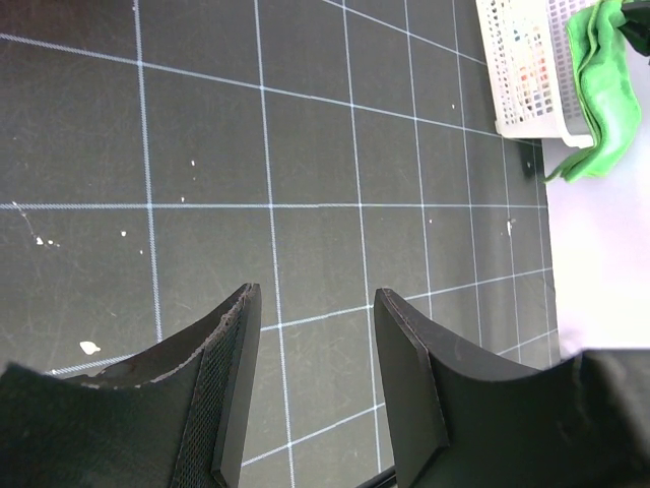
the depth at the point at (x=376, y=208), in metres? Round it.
0.44
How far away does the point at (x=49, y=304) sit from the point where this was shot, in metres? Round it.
0.26
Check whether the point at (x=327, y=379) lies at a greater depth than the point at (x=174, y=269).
Yep.
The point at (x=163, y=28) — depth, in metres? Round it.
0.31
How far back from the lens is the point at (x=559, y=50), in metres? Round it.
0.65
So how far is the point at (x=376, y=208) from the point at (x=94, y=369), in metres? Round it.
0.30
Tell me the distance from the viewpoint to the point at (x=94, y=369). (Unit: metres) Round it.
0.27
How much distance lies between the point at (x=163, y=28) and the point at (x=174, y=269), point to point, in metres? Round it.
0.19
